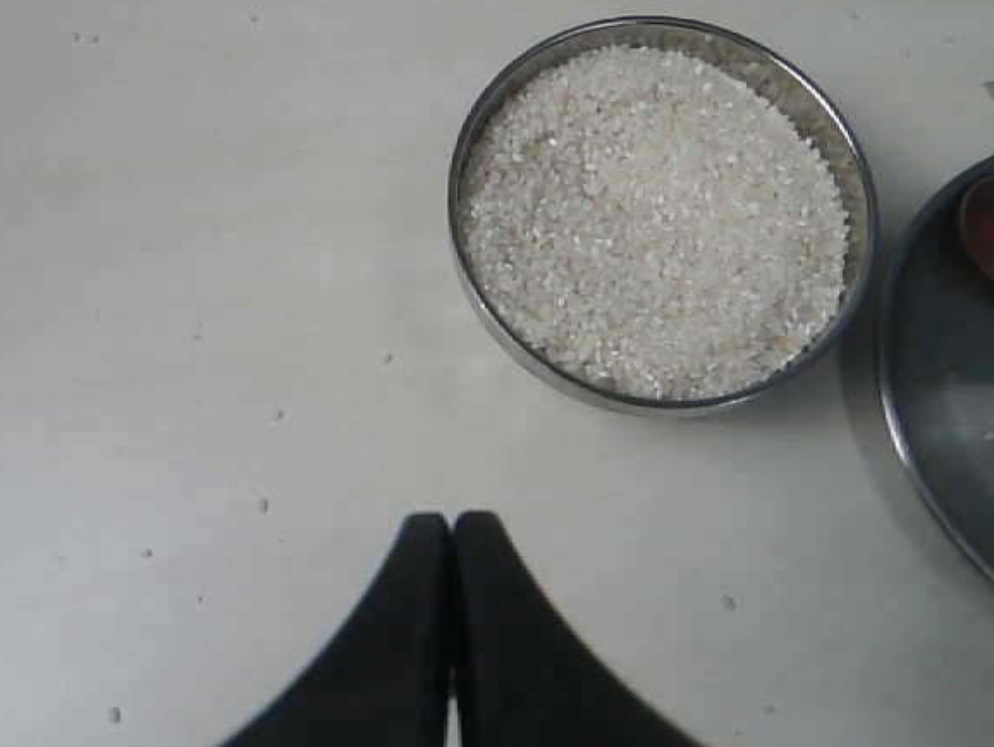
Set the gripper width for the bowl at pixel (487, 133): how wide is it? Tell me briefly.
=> roughly 13.7 cm
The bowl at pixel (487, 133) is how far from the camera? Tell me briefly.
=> I'd say 29.3 cm.
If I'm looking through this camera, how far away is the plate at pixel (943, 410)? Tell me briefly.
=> It's roughly 31.5 cm from the lens.
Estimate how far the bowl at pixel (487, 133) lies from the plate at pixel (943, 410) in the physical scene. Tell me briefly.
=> Roughly 19.6 cm.
